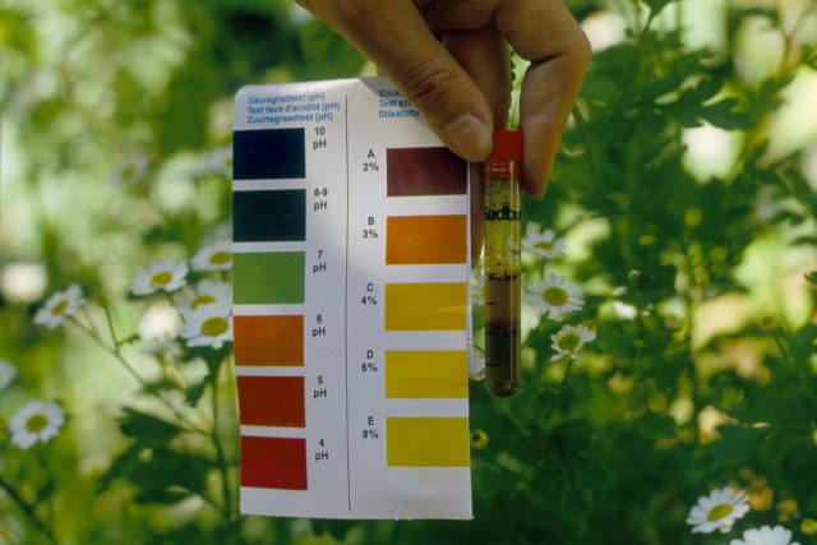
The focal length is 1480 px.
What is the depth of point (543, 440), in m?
0.642
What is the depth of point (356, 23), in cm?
55.6
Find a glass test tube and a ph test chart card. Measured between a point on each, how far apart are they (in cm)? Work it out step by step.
Glass test tube: pixel (503, 263), depth ≈ 55.4 cm
Ph test chart card: pixel (349, 304), depth ≈ 56.5 cm
Gap in the image plane ≈ 6.0 cm
Depth gap = 56.5 - 55.4 = 1.1 cm
Straight-line distance = √(gap in the image plane² + depth gap²) = √(6.0² + 1.1²) = 6.1 cm
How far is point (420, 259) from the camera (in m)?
0.560
